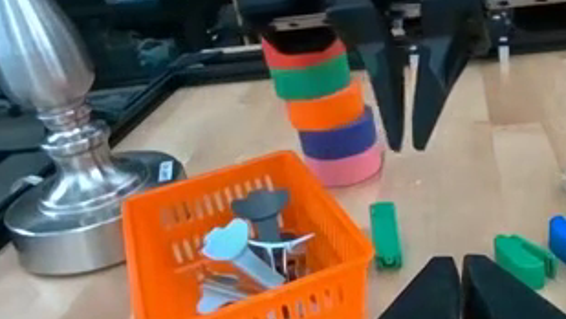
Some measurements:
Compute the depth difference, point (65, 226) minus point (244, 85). -32.6 centimetres
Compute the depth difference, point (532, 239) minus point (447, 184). -8.4 centimetres
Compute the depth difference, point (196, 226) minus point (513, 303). 31.9 centimetres
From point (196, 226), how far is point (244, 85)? 37.9 centimetres
